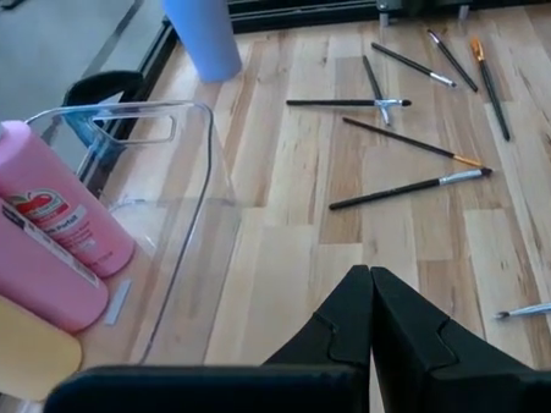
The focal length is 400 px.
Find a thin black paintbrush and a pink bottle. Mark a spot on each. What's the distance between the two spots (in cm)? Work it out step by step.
Thin black paintbrush: at (475, 44), depth ≈ 48.6 cm
Pink bottle: at (4, 154), depth ≈ 24.1 cm
Gap across the image ≈ 41.9 cm
Depth gap = 48.6 − 24.1 = 24.5 cm
Total distance = √(gap across the image² + depth gap²) = √(41.9² + 24.5²) = 48.5 cm
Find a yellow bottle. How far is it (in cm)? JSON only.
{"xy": [6, 352], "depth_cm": 24.4}
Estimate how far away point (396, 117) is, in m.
0.429
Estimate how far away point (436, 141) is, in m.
0.400
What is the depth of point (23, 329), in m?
0.257
